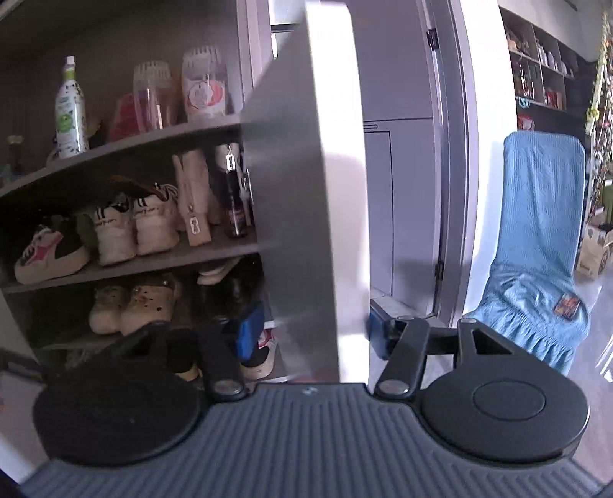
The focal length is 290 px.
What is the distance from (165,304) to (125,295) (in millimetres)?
127

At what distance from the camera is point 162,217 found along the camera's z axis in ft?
1.645

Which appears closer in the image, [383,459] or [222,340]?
[383,459]

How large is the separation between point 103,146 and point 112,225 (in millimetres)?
157

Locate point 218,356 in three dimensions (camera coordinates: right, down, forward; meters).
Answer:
(-0.026, 0.028, 0.073)

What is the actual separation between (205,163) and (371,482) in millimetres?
562

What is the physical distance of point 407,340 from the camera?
3.14 inches

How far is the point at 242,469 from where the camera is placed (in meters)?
0.039

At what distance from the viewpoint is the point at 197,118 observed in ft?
1.454

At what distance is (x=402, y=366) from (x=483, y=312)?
73.0cm

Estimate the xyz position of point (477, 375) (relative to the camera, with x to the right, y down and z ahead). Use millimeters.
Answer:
(41, 30, 58)

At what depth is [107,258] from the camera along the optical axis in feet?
1.523

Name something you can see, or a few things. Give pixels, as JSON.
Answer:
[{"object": "blue-covered chair", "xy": [536, 249]}]

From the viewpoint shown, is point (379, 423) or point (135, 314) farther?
point (135, 314)

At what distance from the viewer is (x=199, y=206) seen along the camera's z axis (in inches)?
20.03

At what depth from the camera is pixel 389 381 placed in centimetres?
6.2

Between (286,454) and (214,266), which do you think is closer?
(286,454)

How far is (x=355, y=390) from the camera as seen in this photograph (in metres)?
0.060
